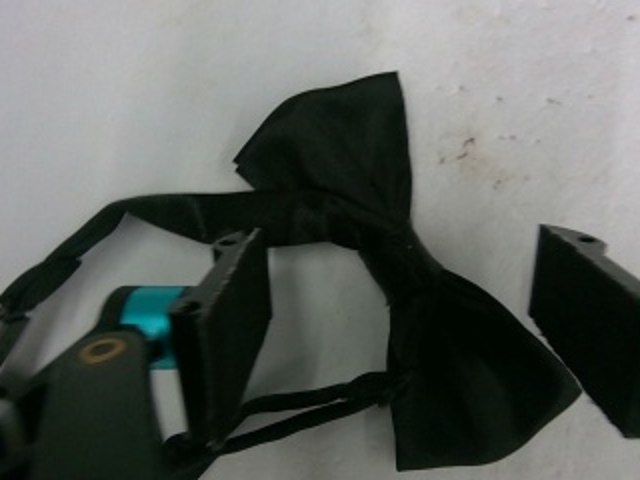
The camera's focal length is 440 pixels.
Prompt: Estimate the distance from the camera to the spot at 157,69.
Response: The spot at 157,69 sits about 124 mm away.

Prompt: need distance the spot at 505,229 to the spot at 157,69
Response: The distance is about 106 mm.

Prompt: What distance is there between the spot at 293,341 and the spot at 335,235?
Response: Looks like 30 mm.

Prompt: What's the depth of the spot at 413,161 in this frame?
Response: About 118 mm.

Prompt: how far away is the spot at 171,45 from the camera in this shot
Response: Roughly 125 mm from the viewpoint.

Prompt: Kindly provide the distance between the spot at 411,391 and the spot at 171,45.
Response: Roughly 113 mm.

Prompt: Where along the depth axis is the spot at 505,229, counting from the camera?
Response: Looks like 115 mm.

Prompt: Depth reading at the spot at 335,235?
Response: Roughly 112 mm from the viewpoint.

